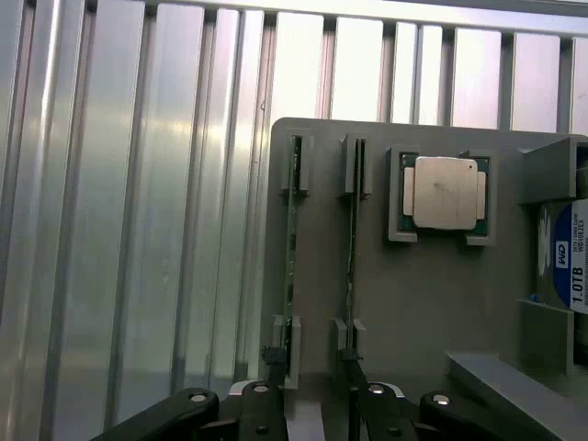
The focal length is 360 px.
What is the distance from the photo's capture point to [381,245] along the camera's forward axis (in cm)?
22.4

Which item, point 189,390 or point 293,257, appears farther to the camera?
point 293,257

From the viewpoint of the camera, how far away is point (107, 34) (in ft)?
0.770

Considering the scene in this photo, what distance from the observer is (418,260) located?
0.735ft

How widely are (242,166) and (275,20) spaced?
10.3cm

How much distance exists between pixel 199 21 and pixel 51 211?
15.6 centimetres

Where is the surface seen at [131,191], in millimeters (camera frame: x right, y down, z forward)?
(-103, -21, 230)

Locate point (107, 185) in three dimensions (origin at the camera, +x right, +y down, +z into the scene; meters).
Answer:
(-0.118, -0.025, 0.230)

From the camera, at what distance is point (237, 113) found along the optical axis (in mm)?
235

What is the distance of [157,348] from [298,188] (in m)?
0.133

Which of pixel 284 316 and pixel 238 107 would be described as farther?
pixel 238 107

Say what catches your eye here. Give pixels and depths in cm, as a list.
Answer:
- CPU chip (446, 191): 21.3 cm
- ribbed metal table (138, 231): 22.9 cm
- hard drive (561, 266): 19.9 cm
- grey holder tray (423, 304): 22.3 cm

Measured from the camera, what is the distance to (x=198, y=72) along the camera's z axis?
0.772 ft

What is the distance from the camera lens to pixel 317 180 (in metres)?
0.227

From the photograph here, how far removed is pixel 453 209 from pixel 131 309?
0.676 ft

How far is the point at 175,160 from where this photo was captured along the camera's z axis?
0.232 meters

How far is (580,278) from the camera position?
0.187 meters

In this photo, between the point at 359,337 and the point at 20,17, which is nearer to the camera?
the point at 359,337
